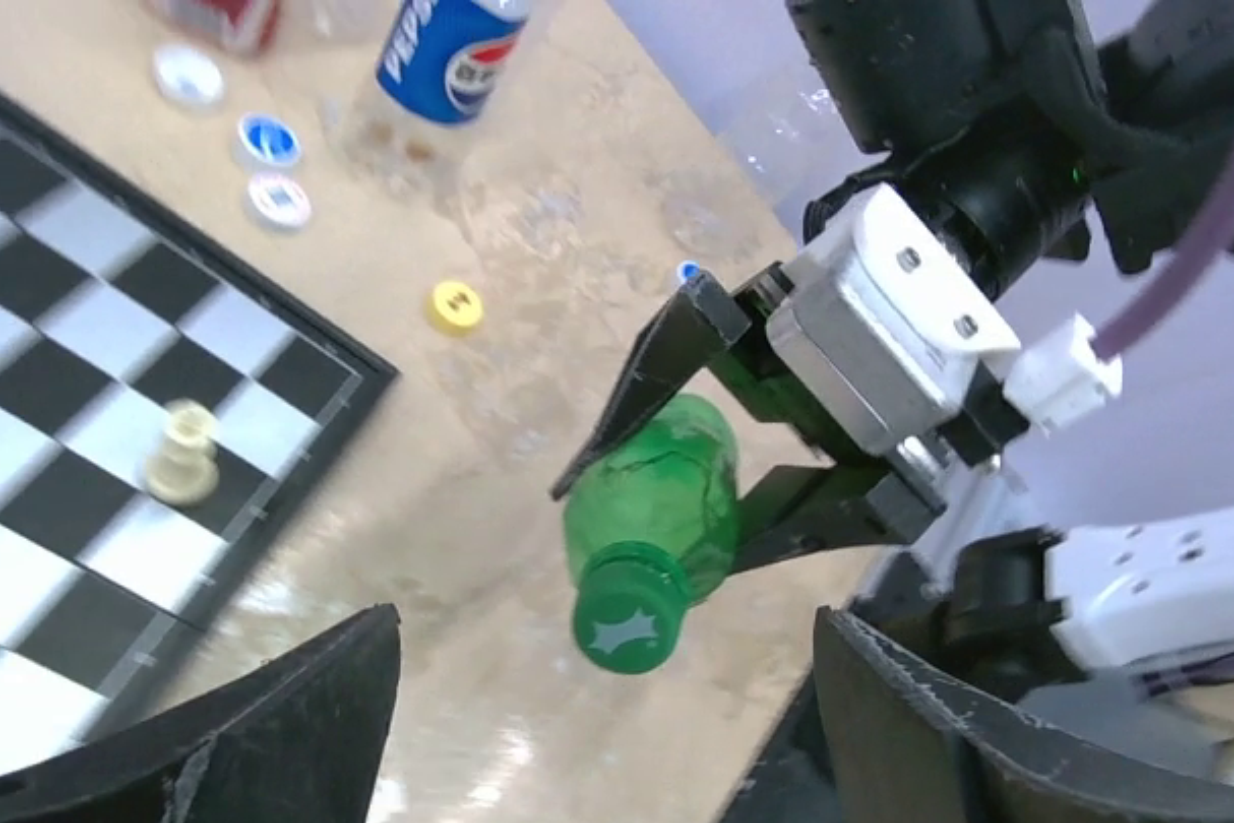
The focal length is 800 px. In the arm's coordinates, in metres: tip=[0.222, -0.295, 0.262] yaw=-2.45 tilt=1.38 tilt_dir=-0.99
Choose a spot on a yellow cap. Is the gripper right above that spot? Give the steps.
Yellow cap: pixel (456, 309)
Going straight down, the gripper lands at: (339, 795)
Gap right in the image: about 0.015 m
Gap up in the image: about 0.261 m
Image right, in the arm's axes = (cos(yaw), sin(yaw)) = (cos(-2.45), sin(-2.45)) = (-0.770, -0.638)
Image up, in the arm's axes = (-sin(yaw), cos(yaw)) = (0.638, -0.770)
Move = gap right * image right + gap up * image up = 0.015 * (-0.770, -0.638) + 0.261 * (0.638, -0.770) = (0.155, -0.211) m
Target = tip + move = (0.222, -0.295) + (0.155, -0.211) = (0.377, -0.506) m
Length of the move = sqrt(0.155^2 + (-0.211)^2) = 0.262 m
Lined up (within 0.02 m)? 0.262 >= 0.02, so no
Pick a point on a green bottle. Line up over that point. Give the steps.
Green bottle: pixel (649, 519)
Going straight down, the gripper lands at: (339, 795)
Gap right in the image: about 0.044 m
Gap up in the image: about 0.060 m
Image right, in the arm's axes = (cos(yaw), sin(yaw)) = (cos(-2.45), sin(-2.45)) = (-0.770, -0.638)
Image up, in the arm's axes = (-sin(yaw), cos(yaw)) = (0.638, -0.770)
Move = gap right * image right + gap up * image up = 0.044 * (-0.770, -0.638) + 0.060 * (0.638, -0.770) = (0.004, -0.074) m
Target = tip + move = (0.222, -0.295) + (0.004, -0.074) = (0.226, -0.369) m
Length of the move = sqrt(0.004^2 + (-0.074)^2) = 0.074 m
Lined up already (within 0.02 m)? 0.074 >= 0.02, so no
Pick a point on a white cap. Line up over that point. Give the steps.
White cap: pixel (279, 204)
Going straight down, the gripper lands at: (339, 795)
Gap right in the image: about -0.086 m
Gap up in the image: about 0.284 m
Image right, in the arm's axes = (cos(yaw), sin(yaw)) = (cos(-2.45), sin(-2.45)) = (-0.770, -0.638)
Image up, in the arm's axes = (-sin(yaw), cos(yaw)) = (0.638, -0.770)
Move = gap right * image right + gap up * image up = -0.086 * (-0.770, -0.638) + 0.284 * (0.638, -0.770) = (0.247, -0.164) m
Target = tip + move = (0.222, -0.295) + (0.247, -0.164) = (0.469, -0.459) m
Length of the move = sqrt(0.247^2 + (-0.164)^2) = 0.296 m
Lined up already (within 0.02 m)? 0.296 >= 0.02, so no
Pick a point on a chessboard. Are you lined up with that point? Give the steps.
Chessboard: pixel (120, 315)
Going straight down, the gripper lands at: (339, 795)
Gap right in the image: about -0.131 m
Gap up in the image: about 0.181 m
Image right, in the arm's axes = (cos(yaw), sin(yaw)) = (cos(-2.45), sin(-2.45)) = (-0.770, -0.638)
Image up, in the arm's axes = (-sin(yaw), cos(yaw)) = (0.638, -0.770)
Move = gap right * image right + gap up * image up = -0.131 * (-0.770, -0.638) + 0.181 * (0.638, -0.770) = (0.216, -0.056) m
Target = tip + move = (0.222, -0.295) + (0.216, -0.056) = (0.438, -0.351) m
Length of the move = sqrt(0.216^2 + (-0.056)^2) = 0.223 m
Lined up (within 0.02 m)? 0.223 >= 0.02, so no
